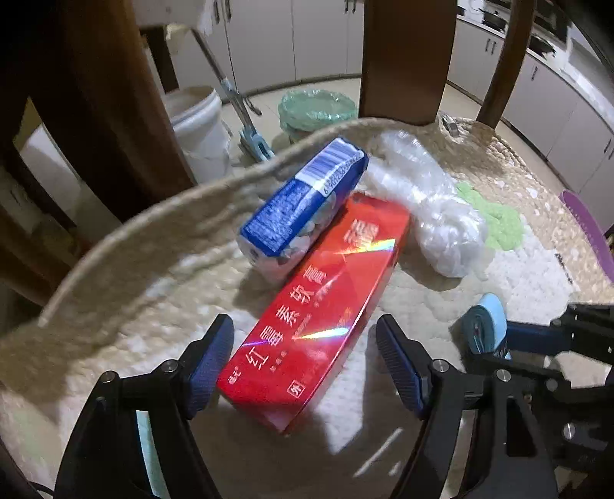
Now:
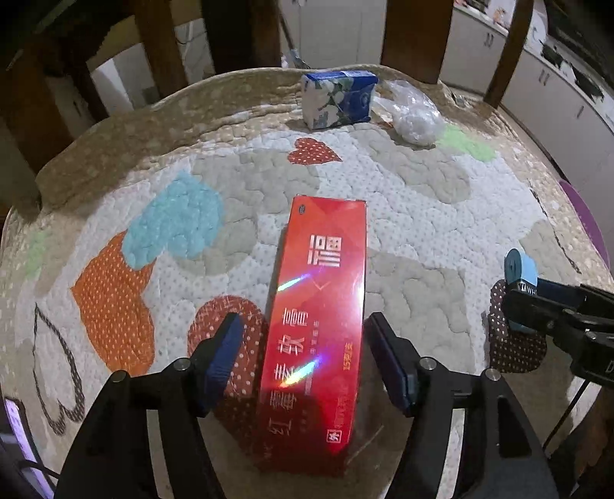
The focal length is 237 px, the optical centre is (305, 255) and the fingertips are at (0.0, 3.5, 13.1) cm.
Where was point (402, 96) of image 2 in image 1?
[401, 159]
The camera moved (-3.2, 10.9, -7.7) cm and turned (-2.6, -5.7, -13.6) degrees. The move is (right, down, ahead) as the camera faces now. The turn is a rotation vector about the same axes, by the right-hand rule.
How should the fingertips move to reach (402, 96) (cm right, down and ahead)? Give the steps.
In image 1: (401, 159)
Lens distortion: too large to triangulate
Depth ≈ 20.4 cm
Right of the camera ≈ 10.9 cm
Down from the camera ≈ -17.7 cm
From the fingertips = (right, down, depth) - fingertips = (10.9, -17.7, 20.4) - (0.0, 3.5, 13.1) = (10.9, -21.2, 7.3) cm
Is that point where the fingertips would close? no
